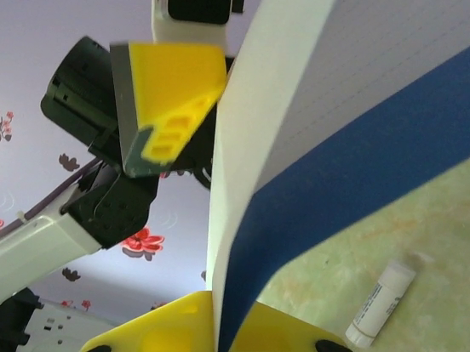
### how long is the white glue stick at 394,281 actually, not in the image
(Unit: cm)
9.9 centimeters.

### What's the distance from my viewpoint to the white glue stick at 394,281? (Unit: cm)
33.1 centimeters.

